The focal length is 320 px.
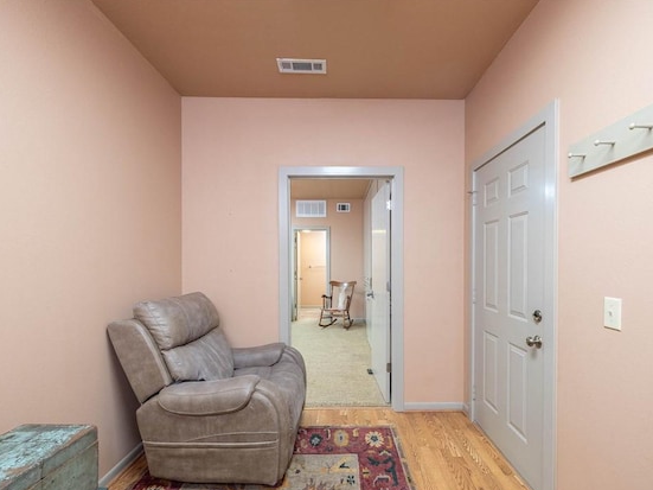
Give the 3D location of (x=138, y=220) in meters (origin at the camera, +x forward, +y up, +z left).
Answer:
(2.14, 0.16, 1.24)

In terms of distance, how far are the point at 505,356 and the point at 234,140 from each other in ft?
8.62

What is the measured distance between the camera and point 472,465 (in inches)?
78.2

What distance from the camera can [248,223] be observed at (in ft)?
9.07

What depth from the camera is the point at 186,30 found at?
6.31ft

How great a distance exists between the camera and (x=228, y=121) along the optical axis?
276 cm

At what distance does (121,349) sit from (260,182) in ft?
5.20

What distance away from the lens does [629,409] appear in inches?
45.9

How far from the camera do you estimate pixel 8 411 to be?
1297 mm

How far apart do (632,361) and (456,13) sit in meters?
1.85

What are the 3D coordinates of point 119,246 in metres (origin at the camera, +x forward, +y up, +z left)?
(1.95, -0.01, 1.25)

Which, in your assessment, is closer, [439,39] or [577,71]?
[577,71]

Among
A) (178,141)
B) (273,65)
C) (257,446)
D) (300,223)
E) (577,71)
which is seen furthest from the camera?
(300,223)

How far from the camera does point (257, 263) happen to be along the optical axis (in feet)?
9.07

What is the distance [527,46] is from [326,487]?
2754 millimetres

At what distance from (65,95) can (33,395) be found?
4.58ft

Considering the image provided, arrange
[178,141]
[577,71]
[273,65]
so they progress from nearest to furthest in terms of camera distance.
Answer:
[577,71] < [273,65] < [178,141]

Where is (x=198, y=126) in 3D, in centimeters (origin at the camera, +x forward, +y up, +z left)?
(276, 101, 109)

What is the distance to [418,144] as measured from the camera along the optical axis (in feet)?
9.07

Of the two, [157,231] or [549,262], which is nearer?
[549,262]

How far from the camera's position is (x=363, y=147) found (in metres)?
2.76

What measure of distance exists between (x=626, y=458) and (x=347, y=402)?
2.01m
